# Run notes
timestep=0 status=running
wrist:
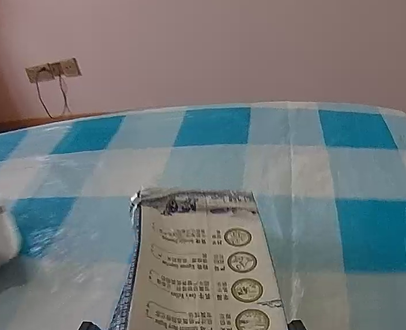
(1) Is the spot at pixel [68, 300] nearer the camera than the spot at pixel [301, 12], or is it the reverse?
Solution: the spot at pixel [68, 300]
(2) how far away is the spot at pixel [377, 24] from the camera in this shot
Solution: 103.1cm
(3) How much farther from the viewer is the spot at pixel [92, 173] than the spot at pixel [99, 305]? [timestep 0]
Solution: 9.7cm
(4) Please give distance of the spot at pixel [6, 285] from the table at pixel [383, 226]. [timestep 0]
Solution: 22.2cm
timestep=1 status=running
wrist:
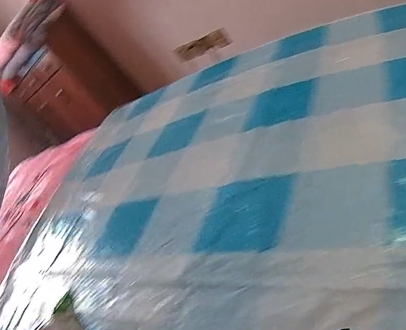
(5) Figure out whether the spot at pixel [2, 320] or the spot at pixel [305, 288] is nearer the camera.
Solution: the spot at pixel [305, 288]
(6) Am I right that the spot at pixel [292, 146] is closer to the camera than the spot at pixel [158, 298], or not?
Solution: no
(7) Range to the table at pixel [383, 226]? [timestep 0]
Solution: 18.0cm
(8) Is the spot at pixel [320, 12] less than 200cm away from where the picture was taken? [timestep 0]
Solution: yes
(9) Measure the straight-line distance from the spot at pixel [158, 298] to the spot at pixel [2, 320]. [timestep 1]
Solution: 21.6cm
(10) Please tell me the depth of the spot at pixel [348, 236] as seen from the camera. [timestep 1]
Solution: 15.5cm
